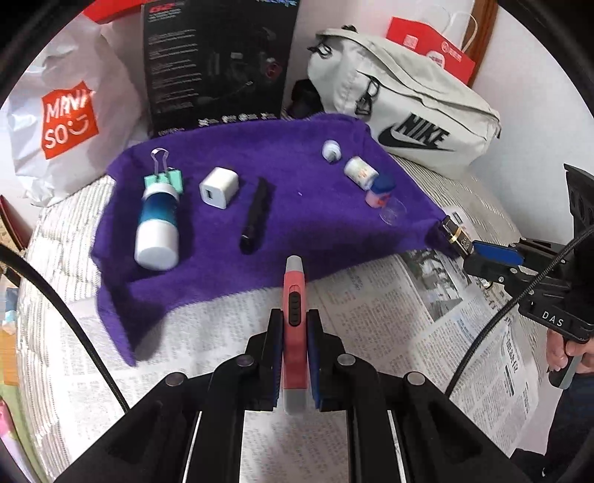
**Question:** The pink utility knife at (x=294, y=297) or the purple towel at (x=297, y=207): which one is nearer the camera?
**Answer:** The pink utility knife

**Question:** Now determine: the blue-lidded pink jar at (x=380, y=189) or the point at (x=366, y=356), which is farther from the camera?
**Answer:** The blue-lidded pink jar at (x=380, y=189)

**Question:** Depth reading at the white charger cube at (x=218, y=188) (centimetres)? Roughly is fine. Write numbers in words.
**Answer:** Nineteen centimetres

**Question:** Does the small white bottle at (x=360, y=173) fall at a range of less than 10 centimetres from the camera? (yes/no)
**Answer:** No

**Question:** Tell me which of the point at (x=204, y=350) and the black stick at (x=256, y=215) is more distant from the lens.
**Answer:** The black stick at (x=256, y=215)

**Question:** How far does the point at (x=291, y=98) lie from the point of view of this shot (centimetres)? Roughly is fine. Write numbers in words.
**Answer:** Thirty-eight centimetres

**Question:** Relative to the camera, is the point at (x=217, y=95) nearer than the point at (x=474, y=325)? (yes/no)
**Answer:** No

